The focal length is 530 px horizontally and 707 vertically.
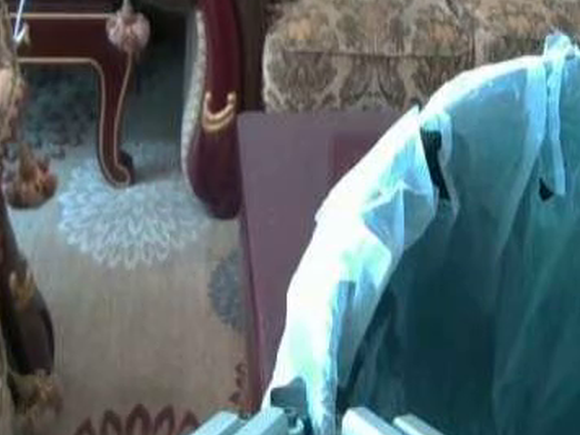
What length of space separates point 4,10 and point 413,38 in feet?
2.932

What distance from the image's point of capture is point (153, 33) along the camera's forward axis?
4.316 feet

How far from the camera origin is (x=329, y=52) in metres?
1.275

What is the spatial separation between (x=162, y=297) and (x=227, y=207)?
26.0 centimetres

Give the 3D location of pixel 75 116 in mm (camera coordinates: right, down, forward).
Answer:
(-677, -240, 1658)

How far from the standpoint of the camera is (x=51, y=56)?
1.298 m

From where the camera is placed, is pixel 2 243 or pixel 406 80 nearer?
pixel 2 243

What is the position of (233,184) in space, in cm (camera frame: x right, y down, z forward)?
(-14.8, -6.5, 138.6)

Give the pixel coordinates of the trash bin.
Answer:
[566, 318]

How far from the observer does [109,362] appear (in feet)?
3.846

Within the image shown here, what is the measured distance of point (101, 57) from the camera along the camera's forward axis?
1.315 metres

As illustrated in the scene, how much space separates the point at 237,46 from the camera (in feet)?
4.181

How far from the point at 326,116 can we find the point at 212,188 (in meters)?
0.553

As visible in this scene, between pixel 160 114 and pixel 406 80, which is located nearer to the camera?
pixel 406 80

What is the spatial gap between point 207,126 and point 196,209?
0.666 feet

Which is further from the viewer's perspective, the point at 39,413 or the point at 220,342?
the point at 220,342

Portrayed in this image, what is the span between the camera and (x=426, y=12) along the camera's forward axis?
1350 mm

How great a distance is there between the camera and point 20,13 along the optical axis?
123.3 centimetres
